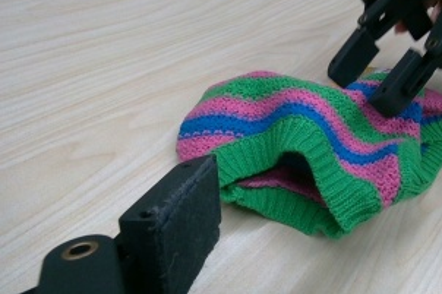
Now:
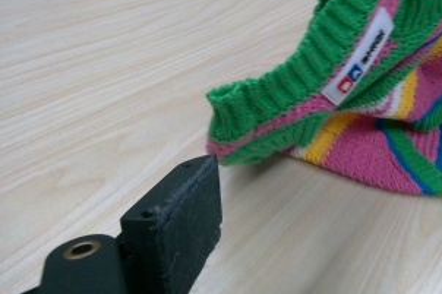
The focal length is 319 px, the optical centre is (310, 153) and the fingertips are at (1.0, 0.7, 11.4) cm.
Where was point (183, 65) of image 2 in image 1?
[190, 50]
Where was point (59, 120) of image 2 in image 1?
[69, 98]
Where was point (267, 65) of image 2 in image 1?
[271, 52]
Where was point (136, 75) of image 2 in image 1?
[145, 58]
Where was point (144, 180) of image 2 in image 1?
[153, 156]
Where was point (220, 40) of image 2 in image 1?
[226, 28]
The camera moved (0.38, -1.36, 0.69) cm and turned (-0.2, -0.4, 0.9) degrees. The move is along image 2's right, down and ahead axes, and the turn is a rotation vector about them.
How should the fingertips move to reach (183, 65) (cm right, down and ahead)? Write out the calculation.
Same point in image 1: (190, 50)
Lens distortion: small
Corrected for the turn = (190, 50) rotated by (0.2, 0.4, -0.9) degrees = (191, 51)
Shift in y = 51 − 65 = -14 px
Pixels from centre = 51 − 153 = -102 px
Depth = (focal length × move down − pixels from centre × move ahead) ÷ shift = (319 × (-1.36) − (-102) × 0.69) ÷ (-14) = (-433.84 − (-70.38)) ÷ (-14) = -363.46 ÷ (-14) = 26.0 cm
Right of the camera = (x − centre x) × depth ÷ focal length = (183 − 310) × 26.0 ÷ 319 = -10.4 cm
Down from the camera = (y − centre y) × depth ÷ focal length = (65 − 153) × 26.0 ÷ 319 = -7.2 cm
Offset = (right, down, depth) − fingertips = (-10.4, -7.2, 26.0) − (1.0, 0.7, 11.4) = (-11.4, -7.9, 14.6) cm
Between the fingers? no
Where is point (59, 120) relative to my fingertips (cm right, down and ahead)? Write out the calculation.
Same point in image 1: (69, 98)
Lens distortion: small
Corrected for the turn = (69, 98) rotated by (0.2, 0.4, -0.9) degrees = (72, 101)
Shift in y = 101 − 120 = -19 px
Pixels from centre = 101 − 153 = -52 px
Depth = (focal length × move down − pixels from centre × move ahead) ÷ shift = (319 × (-1.36) − (-52) × 0.69) ÷ (-19) = (-433.84 − (-35.88)) ÷ (-19) = -397.96 ÷ (-19) = 20.9 cm
Right of the camera ≈ -16.7 cm
Down from the camera ≈ -2.2 cm
Offset = (right, down, depth) − fingertips = (-16.7, -2.2, 20.9) − (1.0, 0.7, 11.4) = (-17.7, -2.9, 9.5) cm
Between the fingers? no
